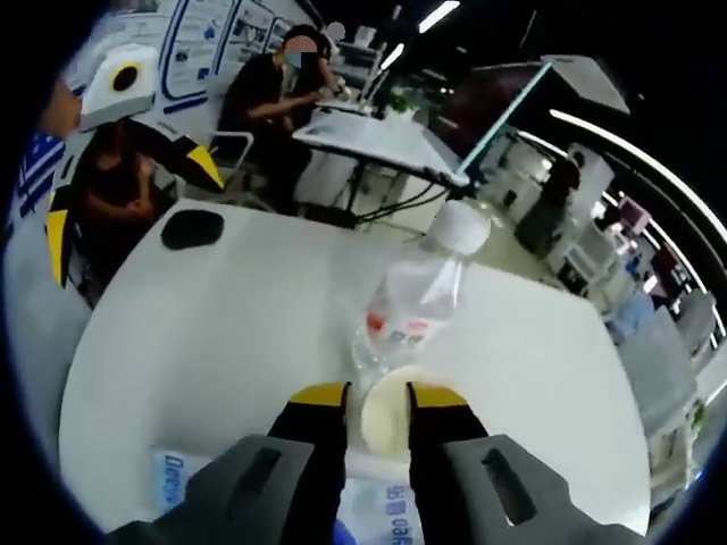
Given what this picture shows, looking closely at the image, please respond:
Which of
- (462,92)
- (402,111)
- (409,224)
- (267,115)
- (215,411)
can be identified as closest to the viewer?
(215,411)

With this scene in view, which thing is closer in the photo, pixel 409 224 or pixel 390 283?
pixel 390 283

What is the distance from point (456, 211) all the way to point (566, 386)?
40.7 centimetres

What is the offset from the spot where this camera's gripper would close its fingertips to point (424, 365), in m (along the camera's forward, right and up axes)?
(0.129, 0.044, -0.045)

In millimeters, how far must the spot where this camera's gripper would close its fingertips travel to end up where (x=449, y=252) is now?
76

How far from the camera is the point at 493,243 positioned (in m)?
2.57

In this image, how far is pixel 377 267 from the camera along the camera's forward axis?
349 millimetres

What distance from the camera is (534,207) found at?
106.65 inches

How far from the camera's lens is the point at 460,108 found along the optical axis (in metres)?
0.38

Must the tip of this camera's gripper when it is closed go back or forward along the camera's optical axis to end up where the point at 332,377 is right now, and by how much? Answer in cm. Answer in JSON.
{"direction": "forward", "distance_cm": 8.6}

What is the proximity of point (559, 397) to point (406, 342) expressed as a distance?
330 millimetres

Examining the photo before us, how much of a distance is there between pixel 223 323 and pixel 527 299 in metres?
0.53

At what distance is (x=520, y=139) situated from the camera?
11.513 feet

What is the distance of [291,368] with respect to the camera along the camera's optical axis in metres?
0.21

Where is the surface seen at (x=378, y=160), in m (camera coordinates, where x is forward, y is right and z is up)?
(0.304, 0.005, 0.159)

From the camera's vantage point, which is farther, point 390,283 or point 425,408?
point 390,283

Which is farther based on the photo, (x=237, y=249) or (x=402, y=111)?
(x=402, y=111)

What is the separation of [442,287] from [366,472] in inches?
6.63

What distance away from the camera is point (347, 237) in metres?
0.38

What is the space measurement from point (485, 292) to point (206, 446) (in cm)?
44.9

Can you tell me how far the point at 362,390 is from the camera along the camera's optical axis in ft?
0.70

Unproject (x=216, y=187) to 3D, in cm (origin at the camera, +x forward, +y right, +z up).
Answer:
(15.9, -13.2, 7.4)

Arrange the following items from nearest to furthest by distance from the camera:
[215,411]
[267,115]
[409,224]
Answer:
1. [215,411]
2. [267,115]
3. [409,224]

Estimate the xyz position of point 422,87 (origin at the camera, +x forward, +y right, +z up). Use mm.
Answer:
(3683, 940, 3796)

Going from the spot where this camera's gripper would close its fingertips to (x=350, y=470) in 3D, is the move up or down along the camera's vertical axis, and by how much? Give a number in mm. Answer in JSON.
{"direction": "down", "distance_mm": 108}

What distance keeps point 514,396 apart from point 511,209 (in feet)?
14.28

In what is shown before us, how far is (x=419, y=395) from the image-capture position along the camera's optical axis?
9.2 centimetres
